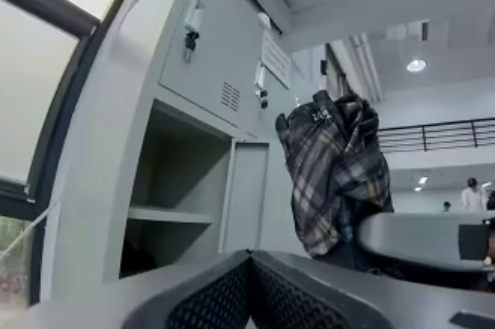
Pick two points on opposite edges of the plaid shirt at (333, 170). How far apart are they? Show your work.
Physical size ~ 7.6 cm
Endpoints: (291, 179), (386, 161)
Size in pixels = sqrt((386 - 291)**2 + (179 - 161)**2) = 97 px
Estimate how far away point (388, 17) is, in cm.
152.4
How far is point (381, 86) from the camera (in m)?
5.682
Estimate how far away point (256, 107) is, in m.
0.699
